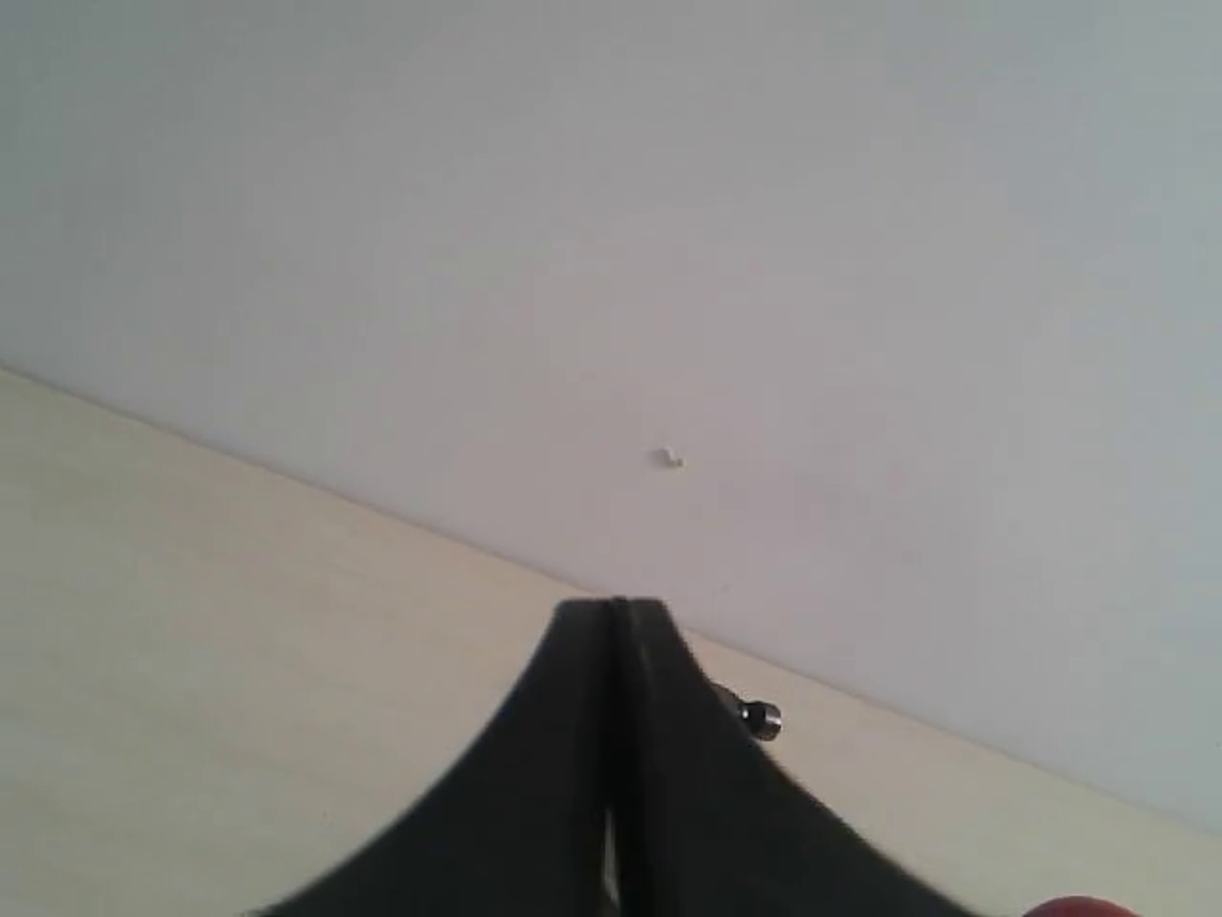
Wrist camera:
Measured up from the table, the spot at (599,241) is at 247 millimeters.
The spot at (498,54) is 325 millimeters above the table.
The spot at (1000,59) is 456 millimeters above the table.
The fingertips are 248 millimeters off the table.
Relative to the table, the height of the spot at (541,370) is 148 millimeters.
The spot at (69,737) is 0 millimeters above the table.
